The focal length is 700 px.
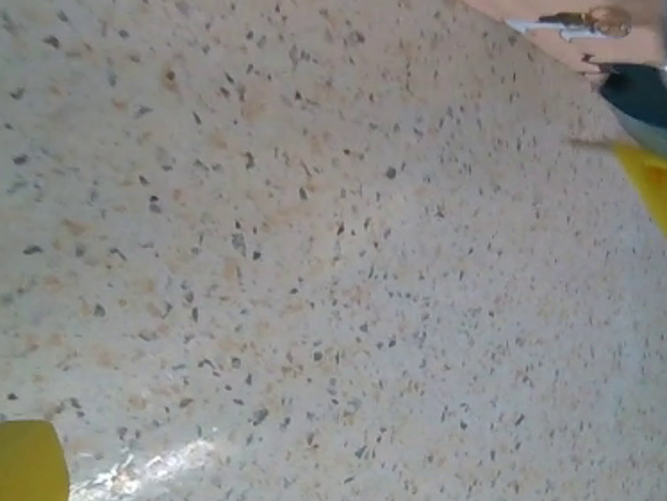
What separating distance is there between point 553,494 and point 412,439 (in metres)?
0.095

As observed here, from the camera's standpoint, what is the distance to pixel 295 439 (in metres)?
0.173

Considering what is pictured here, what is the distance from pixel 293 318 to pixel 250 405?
2.2cm

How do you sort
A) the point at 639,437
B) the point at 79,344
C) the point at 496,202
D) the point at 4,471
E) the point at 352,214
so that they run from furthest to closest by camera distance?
the point at 639,437 → the point at 496,202 → the point at 352,214 → the point at 79,344 → the point at 4,471

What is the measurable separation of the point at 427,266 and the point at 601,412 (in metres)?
0.138

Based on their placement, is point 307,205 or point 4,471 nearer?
point 4,471

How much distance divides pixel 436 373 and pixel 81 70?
5.13 inches

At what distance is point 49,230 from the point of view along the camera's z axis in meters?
0.128

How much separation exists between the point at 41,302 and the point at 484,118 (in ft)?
0.452

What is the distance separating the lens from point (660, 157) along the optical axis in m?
0.151

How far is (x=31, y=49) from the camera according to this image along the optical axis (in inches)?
4.80

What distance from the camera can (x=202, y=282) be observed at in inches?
5.92

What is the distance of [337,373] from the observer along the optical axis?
180mm

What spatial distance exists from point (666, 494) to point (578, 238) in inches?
6.86

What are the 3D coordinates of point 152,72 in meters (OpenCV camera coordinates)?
(-0.035, -0.035, 0.137)

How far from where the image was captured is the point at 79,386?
5.32 inches

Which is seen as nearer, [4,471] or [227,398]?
[4,471]

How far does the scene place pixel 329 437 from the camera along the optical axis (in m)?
0.180

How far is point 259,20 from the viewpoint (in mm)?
152

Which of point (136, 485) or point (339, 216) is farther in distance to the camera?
point (339, 216)

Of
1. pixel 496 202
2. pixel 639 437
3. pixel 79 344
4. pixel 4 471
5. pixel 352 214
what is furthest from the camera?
pixel 639 437

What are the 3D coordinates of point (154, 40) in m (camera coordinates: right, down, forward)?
(-0.035, -0.041, 0.137)

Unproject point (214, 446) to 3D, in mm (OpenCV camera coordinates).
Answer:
(-25, 43, 157)
